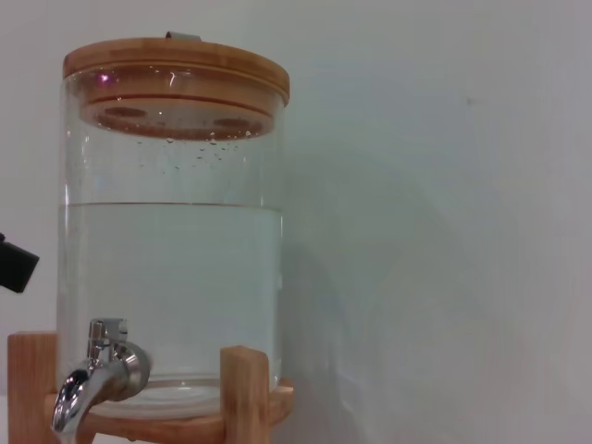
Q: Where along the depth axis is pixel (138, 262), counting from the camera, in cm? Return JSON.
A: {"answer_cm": 32.8}
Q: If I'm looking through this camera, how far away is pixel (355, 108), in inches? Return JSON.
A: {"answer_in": 18.2}
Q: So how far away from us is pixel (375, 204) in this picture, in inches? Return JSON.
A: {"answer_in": 17.7}
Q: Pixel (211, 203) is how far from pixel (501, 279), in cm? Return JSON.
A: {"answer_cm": 21.1}
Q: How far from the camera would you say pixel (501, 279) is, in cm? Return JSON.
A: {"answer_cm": 39.8}
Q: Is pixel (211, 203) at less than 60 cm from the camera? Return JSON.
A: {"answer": true}
